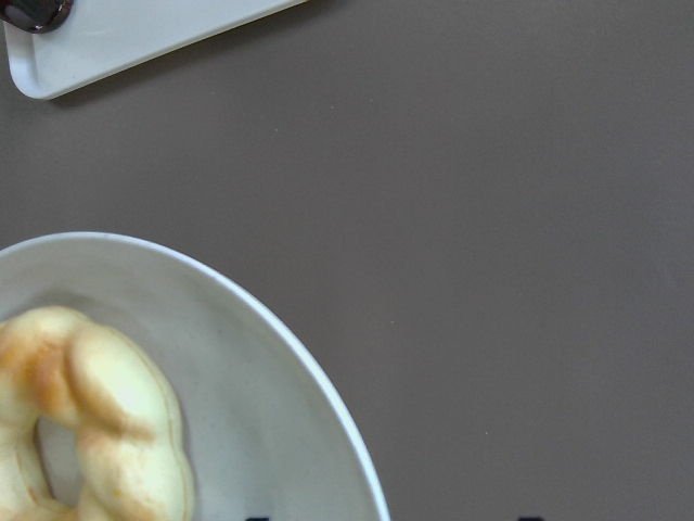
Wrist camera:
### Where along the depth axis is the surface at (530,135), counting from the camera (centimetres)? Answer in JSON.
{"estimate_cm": 29.4}

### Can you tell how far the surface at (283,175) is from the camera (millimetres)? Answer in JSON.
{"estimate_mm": 339}

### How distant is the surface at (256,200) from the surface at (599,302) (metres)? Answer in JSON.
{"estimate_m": 0.223}

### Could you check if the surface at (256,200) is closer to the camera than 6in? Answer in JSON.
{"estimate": false}

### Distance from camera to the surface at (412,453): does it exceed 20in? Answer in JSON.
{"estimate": false}

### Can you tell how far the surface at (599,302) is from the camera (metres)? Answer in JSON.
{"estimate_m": 0.281}

